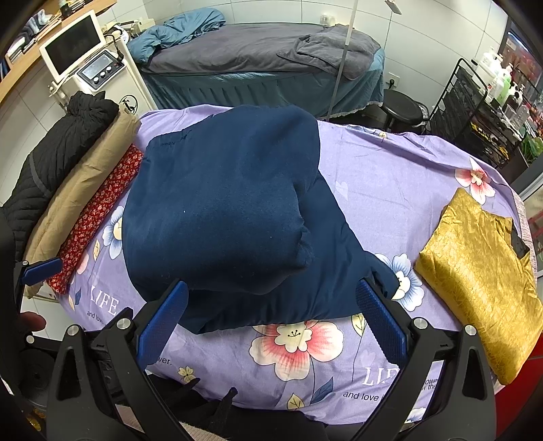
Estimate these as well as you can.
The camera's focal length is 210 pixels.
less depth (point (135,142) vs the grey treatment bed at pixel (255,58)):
point (135,142)
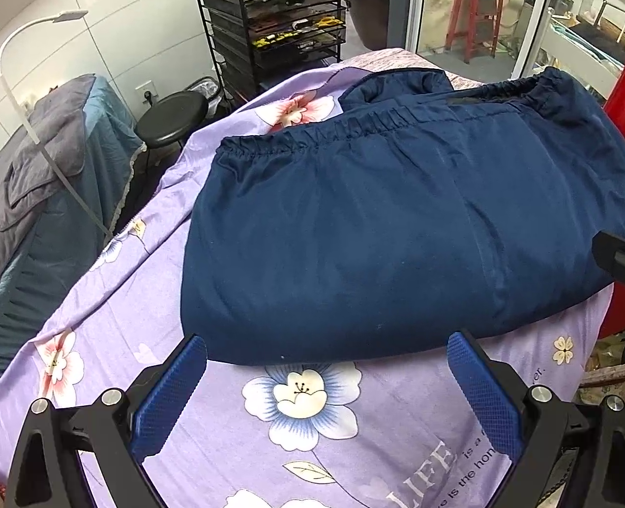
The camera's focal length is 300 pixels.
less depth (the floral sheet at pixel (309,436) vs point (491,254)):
point (491,254)
